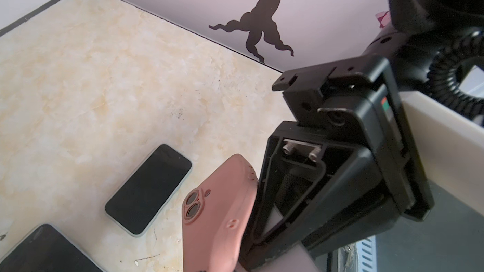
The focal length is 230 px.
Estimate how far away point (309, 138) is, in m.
0.128
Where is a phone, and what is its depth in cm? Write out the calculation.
Position in the image: (134, 206)
Edge pixels: (119, 225), (176, 151)
Size in pixels = √((176 − 119)² + (225 − 151)²) = 93 px
Real size ≈ 14.7 cm
Distance from the camera = focal length × real size ÷ size in pixels = 230 × 14.7 ÷ 93 = 36.4 cm
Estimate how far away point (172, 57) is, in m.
0.559
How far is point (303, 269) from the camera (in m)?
0.105
